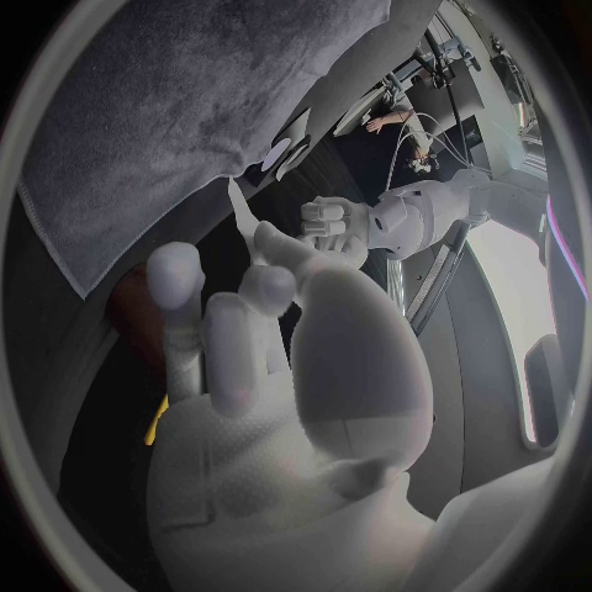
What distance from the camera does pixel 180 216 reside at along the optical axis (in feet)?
0.614

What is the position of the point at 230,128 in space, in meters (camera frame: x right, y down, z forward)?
(-0.067, -0.145, 0.137)

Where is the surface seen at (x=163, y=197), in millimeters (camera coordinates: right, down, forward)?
(-129, -79, 125)

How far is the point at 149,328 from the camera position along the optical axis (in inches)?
5.82

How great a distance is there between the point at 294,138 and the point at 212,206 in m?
0.234

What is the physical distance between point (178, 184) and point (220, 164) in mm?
65

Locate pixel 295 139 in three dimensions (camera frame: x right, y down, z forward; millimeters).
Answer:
(8, -307, 338)

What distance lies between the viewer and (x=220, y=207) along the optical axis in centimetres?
30.1

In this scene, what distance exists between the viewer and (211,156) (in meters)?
0.146

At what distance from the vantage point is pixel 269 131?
210 millimetres

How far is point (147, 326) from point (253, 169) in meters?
0.283

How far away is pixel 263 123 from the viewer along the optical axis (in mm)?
180

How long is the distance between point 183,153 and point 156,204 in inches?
1.91

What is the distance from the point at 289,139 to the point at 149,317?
37.6 cm

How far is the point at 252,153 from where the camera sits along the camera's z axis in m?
0.227

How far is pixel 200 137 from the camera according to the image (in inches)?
4.40

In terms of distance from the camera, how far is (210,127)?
112 millimetres

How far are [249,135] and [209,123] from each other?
3.50 inches
